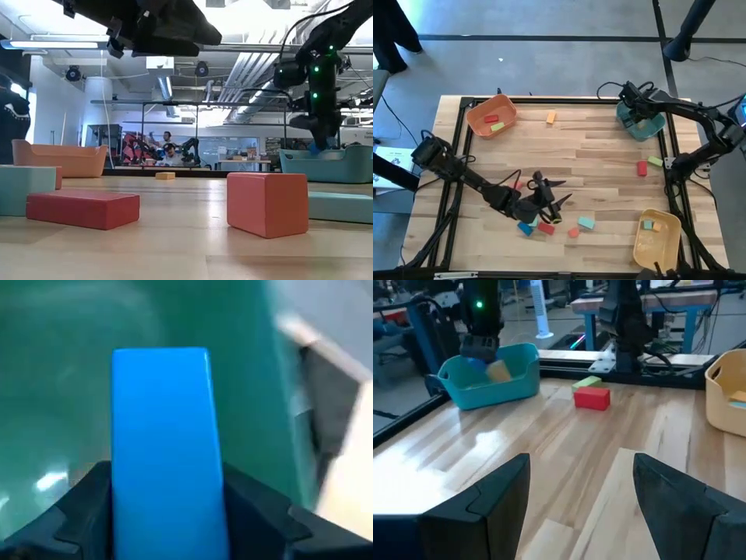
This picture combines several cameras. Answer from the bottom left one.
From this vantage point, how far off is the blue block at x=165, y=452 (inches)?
3.5 in
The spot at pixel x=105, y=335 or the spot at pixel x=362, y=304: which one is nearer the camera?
The spot at pixel x=105, y=335
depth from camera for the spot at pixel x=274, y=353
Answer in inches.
6.1 in
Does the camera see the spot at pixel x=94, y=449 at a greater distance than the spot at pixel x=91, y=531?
Yes
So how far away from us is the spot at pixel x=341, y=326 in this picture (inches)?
65.6 in
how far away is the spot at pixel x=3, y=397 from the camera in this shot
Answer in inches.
6.4 in
